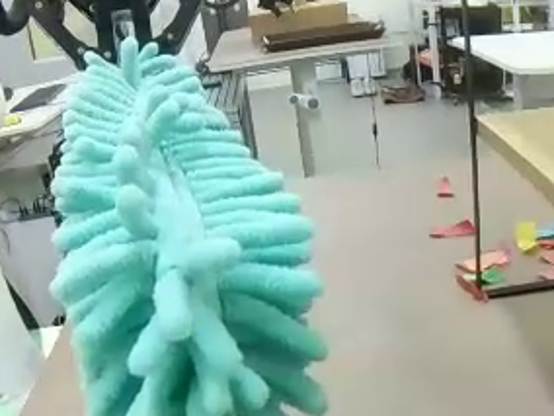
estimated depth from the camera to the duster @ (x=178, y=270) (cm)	15.8
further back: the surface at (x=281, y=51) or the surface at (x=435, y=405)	surface at (x=281, y=51)
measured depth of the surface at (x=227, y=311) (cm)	16.7
